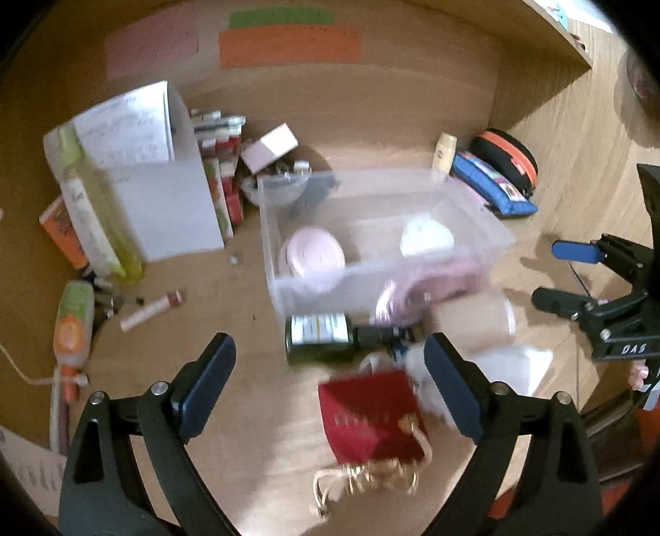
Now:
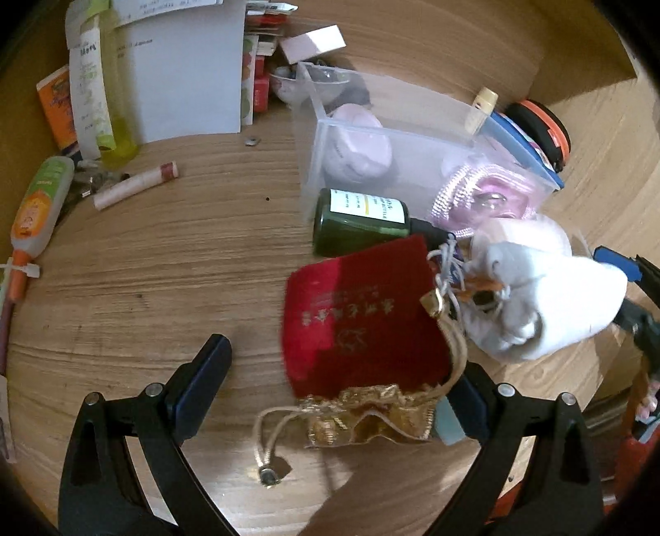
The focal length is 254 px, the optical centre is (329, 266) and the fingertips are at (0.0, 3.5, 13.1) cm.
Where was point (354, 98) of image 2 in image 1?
[314, 194]
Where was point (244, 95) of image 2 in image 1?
[219, 215]
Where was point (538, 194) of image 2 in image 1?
[486, 262]
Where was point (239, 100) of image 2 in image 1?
[216, 220]
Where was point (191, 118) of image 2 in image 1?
[180, 238]
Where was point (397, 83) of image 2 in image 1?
[352, 174]
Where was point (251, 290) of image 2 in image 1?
[254, 395]
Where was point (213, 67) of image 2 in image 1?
[185, 198]
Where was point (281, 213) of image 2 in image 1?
[266, 331]
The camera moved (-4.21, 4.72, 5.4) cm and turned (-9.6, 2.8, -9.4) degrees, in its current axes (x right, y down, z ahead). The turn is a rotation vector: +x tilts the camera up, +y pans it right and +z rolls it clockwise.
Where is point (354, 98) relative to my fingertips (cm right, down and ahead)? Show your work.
In image 1: (314, 194)
Lens distortion: too large to triangulate
Depth by eye: about 23.4 cm
Right of the camera: about 2.8 cm
Down from the camera: about -18.5 cm
Offset = (right, down, depth) - fingertips = (2.8, -18.5, 23.4) - (0.0, 3.5, 13.1) = (2.8, -22.0, 10.3) cm
Between the fingers? no
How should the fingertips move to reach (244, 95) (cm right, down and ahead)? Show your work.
In image 1: (219, 215)
Lens distortion: too large to triangulate
Depth by eye: about 21.4 cm
Right of the camera: about -9.1 cm
Down from the camera: about -18.1 cm
Offset = (right, down, depth) - fingertips = (-9.1, -18.1, 21.4) - (0.0, 3.5, 13.1) = (-9.1, -21.6, 8.3) cm
Between the fingers? no
